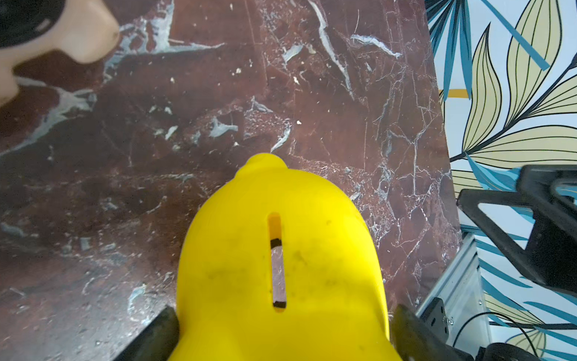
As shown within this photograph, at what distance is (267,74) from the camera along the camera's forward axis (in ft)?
0.76

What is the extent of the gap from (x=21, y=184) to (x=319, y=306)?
6.41 inches

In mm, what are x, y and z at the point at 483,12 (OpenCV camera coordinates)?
(351, -284, 447)

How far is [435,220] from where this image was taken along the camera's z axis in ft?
1.46

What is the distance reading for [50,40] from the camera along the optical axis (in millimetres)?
109

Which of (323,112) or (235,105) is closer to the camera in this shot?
(235,105)

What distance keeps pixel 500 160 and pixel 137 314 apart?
0.62 meters

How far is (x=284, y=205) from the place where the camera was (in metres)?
0.10

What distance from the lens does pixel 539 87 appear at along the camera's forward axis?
16.72 inches

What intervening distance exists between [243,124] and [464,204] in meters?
0.20

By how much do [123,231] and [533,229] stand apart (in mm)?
301

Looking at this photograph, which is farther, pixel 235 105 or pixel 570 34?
pixel 570 34

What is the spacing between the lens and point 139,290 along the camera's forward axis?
6.36 inches

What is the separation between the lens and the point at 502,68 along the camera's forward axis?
45.1 cm

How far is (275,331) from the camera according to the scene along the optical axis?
82mm

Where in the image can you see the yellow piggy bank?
(276,261)

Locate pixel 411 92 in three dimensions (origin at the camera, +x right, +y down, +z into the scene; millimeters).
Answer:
(200, -134, 407)

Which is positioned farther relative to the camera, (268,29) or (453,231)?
(453,231)
